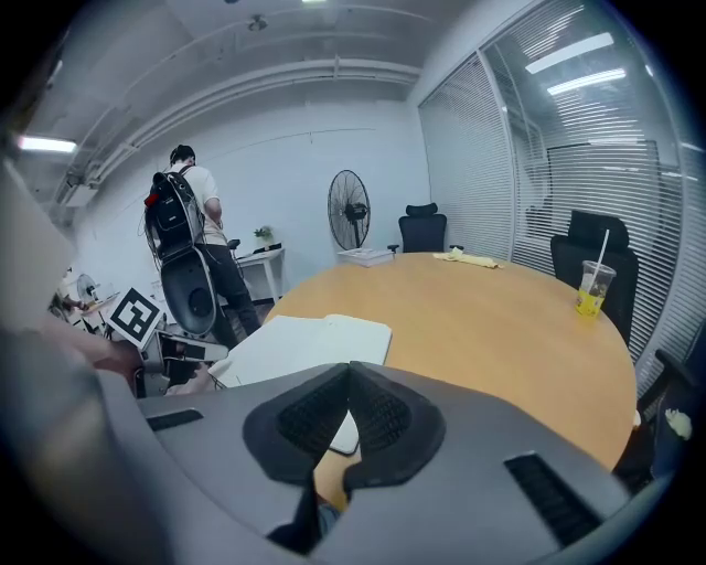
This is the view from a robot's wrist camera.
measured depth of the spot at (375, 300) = 42.5 centimeters.
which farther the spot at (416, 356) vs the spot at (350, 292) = The spot at (350, 292).
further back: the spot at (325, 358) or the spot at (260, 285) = The spot at (260, 285).
